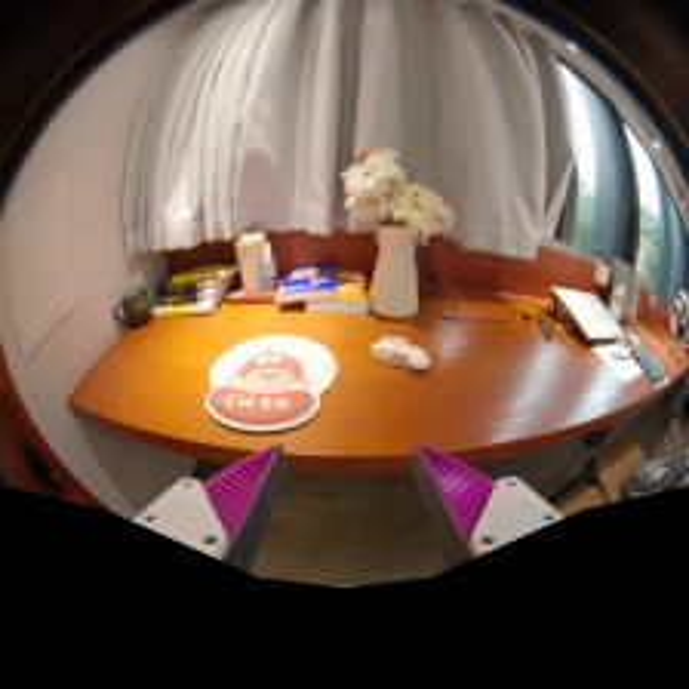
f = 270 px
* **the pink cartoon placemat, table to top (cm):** 2.1
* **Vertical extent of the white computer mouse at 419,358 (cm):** 3.1
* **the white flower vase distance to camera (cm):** 59.6
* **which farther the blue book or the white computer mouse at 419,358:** blue book
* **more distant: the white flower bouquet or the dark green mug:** dark green mug
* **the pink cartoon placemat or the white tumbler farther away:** white tumbler
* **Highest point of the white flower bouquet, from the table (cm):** 36.8
